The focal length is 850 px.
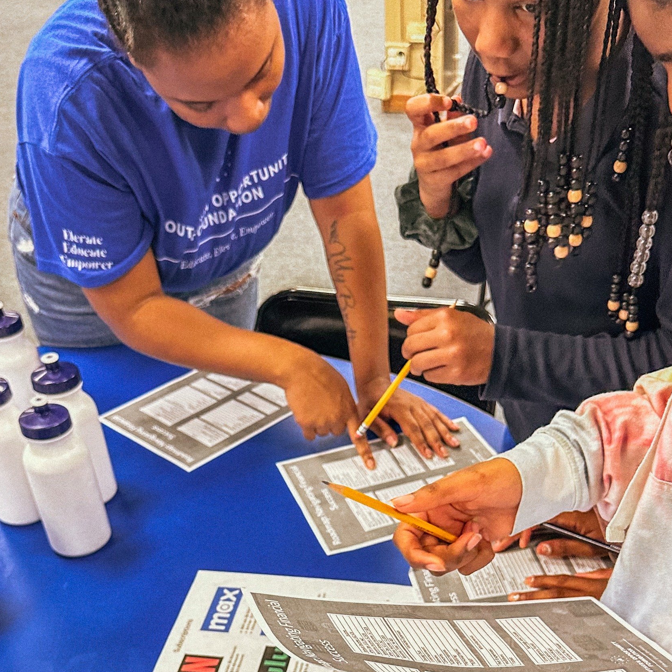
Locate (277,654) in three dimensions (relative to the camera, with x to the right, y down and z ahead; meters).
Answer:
(-0.07, 0.37, 0.99)

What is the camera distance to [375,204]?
405 centimetres

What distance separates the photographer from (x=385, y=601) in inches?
40.4

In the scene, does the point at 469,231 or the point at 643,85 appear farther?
the point at 469,231

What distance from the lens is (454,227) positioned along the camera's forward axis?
138 cm

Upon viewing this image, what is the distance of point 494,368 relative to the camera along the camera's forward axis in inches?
49.1

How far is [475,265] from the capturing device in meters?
1.48

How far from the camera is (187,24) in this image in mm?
1030

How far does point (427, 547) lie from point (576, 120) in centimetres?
59

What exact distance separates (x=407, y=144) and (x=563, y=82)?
3.52 m

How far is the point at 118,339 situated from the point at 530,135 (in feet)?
2.78

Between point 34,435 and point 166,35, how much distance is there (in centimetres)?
51

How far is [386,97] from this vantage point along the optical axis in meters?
4.69

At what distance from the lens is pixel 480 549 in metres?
1.00

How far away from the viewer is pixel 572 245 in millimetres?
1173

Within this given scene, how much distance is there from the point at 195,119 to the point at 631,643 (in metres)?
0.84

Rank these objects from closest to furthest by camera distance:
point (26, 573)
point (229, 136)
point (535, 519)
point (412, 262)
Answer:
point (535, 519)
point (26, 573)
point (229, 136)
point (412, 262)

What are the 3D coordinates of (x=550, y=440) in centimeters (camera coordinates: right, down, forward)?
(24, 12, 93)

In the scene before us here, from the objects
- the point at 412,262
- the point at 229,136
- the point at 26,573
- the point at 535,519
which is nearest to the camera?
the point at 535,519

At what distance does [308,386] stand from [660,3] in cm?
76

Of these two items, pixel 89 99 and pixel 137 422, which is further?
pixel 137 422

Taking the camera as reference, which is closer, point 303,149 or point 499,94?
point 499,94

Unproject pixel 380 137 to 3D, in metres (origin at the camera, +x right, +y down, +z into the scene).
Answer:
(0.24, -1.04, 4.51)
